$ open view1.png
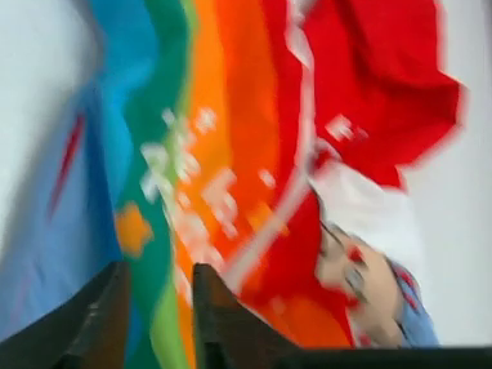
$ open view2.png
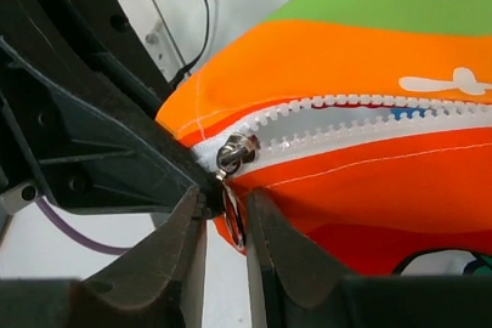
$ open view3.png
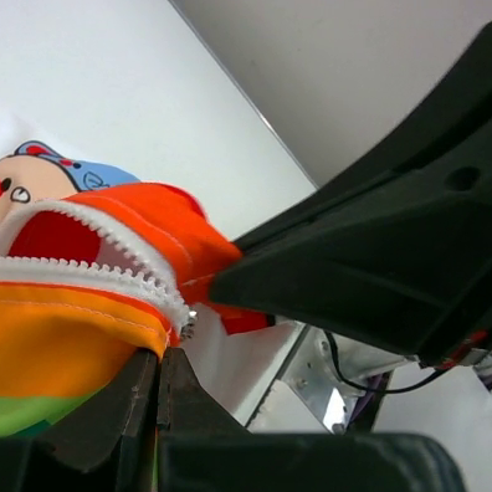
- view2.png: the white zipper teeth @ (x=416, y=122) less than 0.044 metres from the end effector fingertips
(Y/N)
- N.
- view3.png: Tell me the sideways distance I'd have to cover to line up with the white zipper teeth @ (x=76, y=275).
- 0.023 metres to the left.
